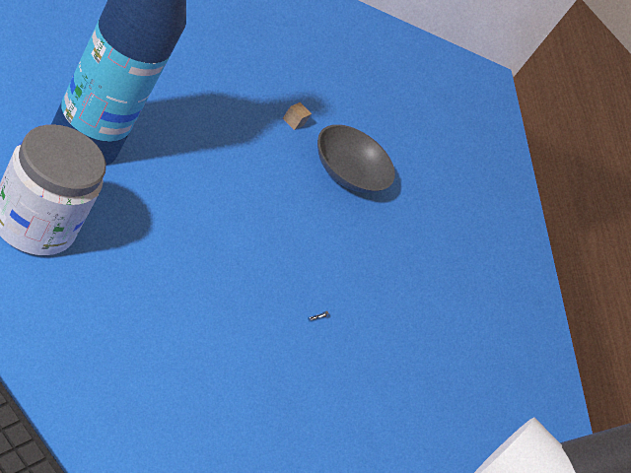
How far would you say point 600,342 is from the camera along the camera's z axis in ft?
8.810

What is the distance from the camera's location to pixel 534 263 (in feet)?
4.591

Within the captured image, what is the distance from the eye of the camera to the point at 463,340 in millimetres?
1231

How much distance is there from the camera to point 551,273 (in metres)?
1.403

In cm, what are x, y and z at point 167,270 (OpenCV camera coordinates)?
(-14.8, 3.4, 107.9)

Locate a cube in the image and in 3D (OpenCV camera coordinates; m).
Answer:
(297, 115), at (-0.022, -0.148, 1.322)

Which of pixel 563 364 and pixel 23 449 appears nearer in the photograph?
pixel 23 449

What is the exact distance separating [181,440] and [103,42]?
0.380 metres

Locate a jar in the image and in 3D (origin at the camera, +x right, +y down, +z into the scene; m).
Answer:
(49,189), at (-0.234, -0.041, 0.948)

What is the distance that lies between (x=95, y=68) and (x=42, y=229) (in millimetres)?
171

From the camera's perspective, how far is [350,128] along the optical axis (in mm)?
1344

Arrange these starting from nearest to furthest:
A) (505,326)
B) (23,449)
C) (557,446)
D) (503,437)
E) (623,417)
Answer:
(557,446) → (23,449) → (503,437) → (505,326) → (623,417)

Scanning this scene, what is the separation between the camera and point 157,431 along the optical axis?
3.116 feet

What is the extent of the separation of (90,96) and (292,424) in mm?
376

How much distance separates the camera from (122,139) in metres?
1.113

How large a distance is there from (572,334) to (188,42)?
1600 millimetres

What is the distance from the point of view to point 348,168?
132.9 centimetres

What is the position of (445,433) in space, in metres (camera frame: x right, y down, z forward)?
(0.135, 0.205, 1.121)

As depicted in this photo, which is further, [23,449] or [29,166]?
[29,166]
